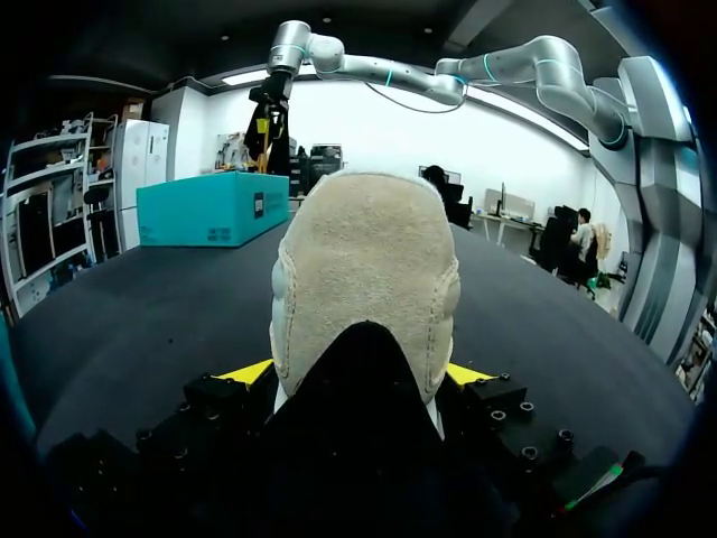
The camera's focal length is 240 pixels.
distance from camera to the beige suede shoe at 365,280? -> About 69 mm from the camera.
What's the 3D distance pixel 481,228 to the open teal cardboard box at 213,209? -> 3255 mm
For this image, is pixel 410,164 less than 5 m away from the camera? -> Yep.
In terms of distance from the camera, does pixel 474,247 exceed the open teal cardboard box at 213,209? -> Yep.
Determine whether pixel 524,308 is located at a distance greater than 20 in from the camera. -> Nope.
